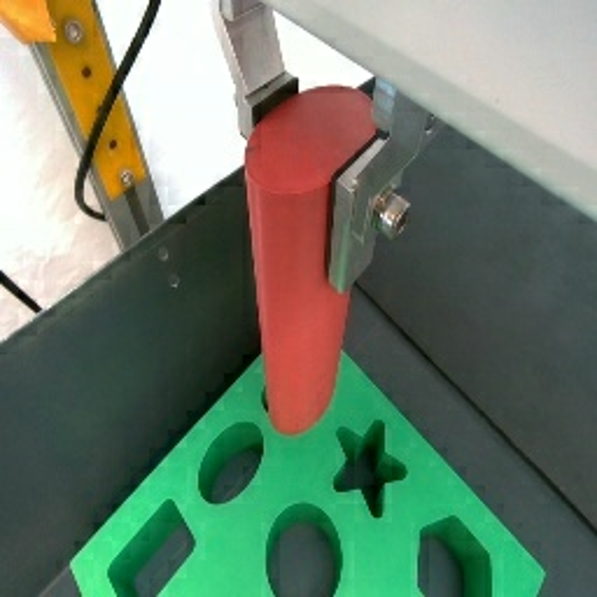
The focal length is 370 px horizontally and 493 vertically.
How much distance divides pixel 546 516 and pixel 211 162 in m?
0.422

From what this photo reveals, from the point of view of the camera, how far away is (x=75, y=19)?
20.5cm

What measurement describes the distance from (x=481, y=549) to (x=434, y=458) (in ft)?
0.172

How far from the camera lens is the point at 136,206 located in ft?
0.967

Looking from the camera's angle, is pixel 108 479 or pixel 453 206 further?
pixel 453 206

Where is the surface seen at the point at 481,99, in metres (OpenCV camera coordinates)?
(0.035, -0.028, 0.067)

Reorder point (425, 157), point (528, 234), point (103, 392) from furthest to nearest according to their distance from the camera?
point (425, 157), point (528, 234), point (103, 392)

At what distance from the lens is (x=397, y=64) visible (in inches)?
2.98

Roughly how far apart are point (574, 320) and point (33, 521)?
0.434 m

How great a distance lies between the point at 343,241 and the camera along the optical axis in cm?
12.4

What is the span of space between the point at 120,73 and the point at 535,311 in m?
0.348

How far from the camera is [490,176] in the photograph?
1.084 feet

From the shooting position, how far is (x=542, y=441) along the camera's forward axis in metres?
0.312

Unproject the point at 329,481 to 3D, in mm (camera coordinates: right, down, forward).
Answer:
(28, 102, 269)

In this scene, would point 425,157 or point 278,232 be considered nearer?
point 278,232

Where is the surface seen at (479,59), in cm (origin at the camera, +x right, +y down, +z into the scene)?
(3.3, -3.2, 6.4)

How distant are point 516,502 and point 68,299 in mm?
367

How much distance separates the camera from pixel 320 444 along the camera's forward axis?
0.282 m

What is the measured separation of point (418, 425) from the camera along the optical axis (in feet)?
1.114

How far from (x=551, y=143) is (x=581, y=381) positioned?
1.017 ft

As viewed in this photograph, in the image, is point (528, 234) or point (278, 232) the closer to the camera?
point (278, 232)

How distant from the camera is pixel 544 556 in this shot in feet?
0.951

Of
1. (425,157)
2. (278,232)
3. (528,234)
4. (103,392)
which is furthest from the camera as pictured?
(425,157)
